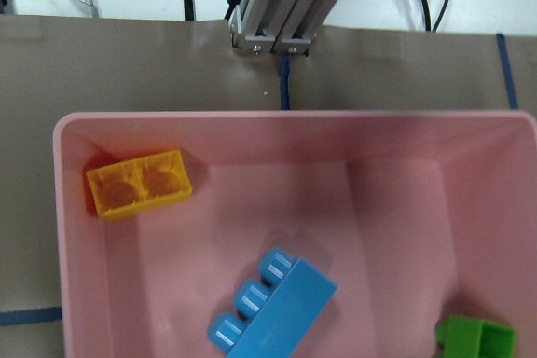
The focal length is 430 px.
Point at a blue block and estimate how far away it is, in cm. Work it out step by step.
Location: (278, 309)
Edge pixels: (239, 290), (302, 338)
Size in the image = sqrt((302 - 239)^2 + (338 - 290)^2) = 79 px
True size ≈ 5.9 cm
Distance from the camera = focal length * true size / size in the image = 430 * 5.9 / 79 = 32.1 cm
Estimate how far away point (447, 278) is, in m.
0.392
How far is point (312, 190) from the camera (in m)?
0.374
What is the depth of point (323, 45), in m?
0.394
